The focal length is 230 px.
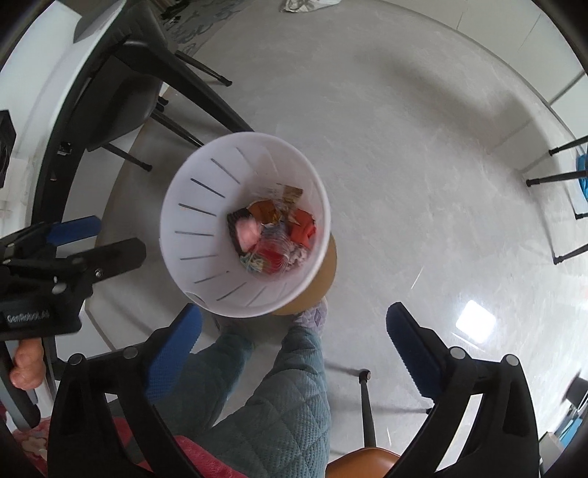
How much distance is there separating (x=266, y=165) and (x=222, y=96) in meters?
0.842

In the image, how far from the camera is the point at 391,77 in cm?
73.8

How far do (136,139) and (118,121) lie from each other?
0.718 metres

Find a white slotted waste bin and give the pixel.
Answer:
(191, 206)

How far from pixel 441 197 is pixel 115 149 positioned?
1.360m

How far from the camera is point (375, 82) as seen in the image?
29.66 inches

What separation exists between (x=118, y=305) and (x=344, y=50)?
1.858m

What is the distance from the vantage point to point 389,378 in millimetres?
710

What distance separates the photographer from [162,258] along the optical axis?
3.058ft

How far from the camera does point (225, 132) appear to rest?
88.2 centimetres

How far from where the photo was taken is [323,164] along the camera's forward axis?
2.588 feet

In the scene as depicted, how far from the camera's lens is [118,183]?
3.419 ft

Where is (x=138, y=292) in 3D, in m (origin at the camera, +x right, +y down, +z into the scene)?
(-0.815, 0.267, 0.969)

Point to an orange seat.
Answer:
(364, 462)

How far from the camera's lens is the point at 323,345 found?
0.770 m

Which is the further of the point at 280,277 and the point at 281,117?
the point at 281,117

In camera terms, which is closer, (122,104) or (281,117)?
(122,104)

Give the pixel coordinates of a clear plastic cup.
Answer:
(278, 248)

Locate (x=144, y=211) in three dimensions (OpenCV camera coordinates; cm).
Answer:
(-76.2, -15.8, 97.2)
